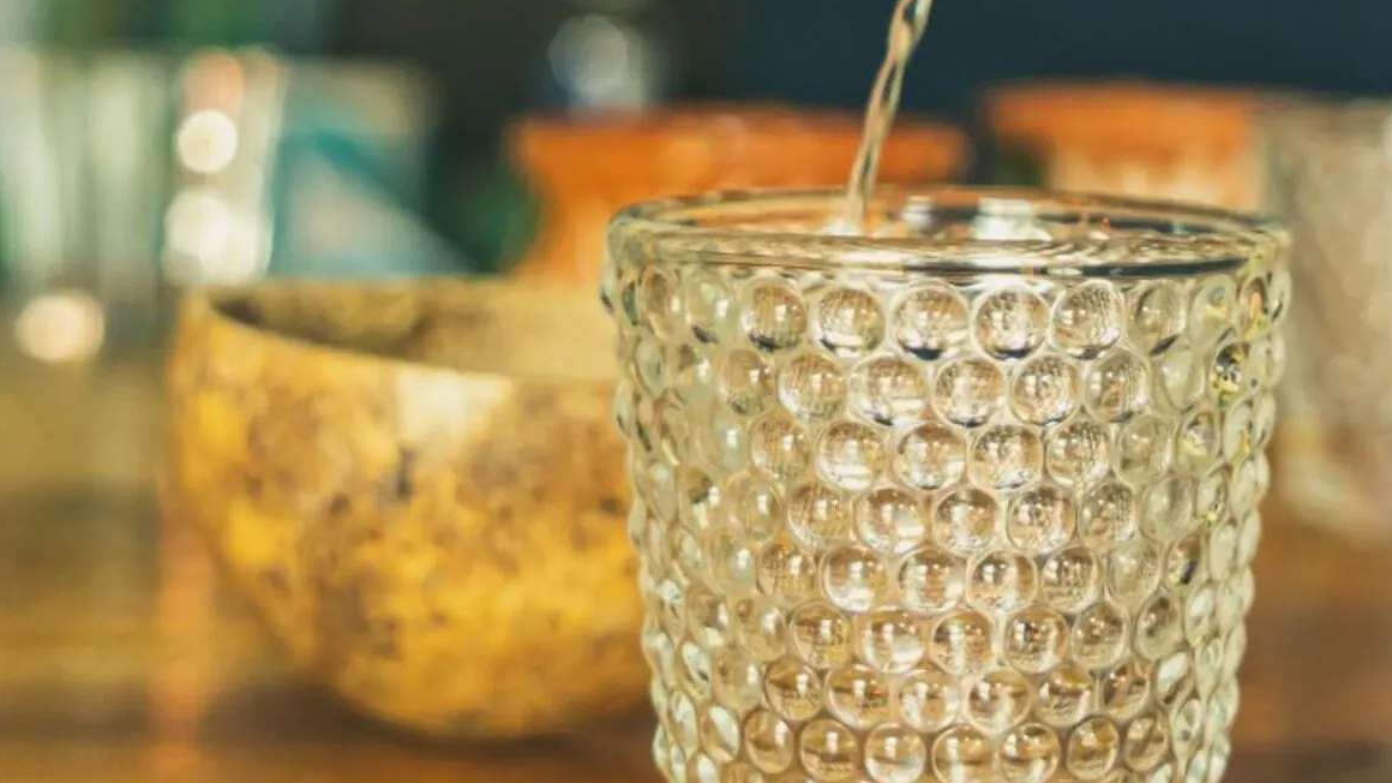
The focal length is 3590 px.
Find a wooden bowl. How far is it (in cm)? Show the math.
Location: (415, 494)
Edge pixels: (193, 296), (641, 701)
Span in the image = sqrt((641 - 193)^2 + (701 - 296)^2) = 604 px
Real span ≈ 8.2 cm
Depth = focal length * real span / span in the image = 3590 * 8.2 / 604 = 48.7 cm
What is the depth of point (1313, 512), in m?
0.68
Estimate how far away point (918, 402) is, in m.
0.41
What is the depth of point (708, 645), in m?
0.43
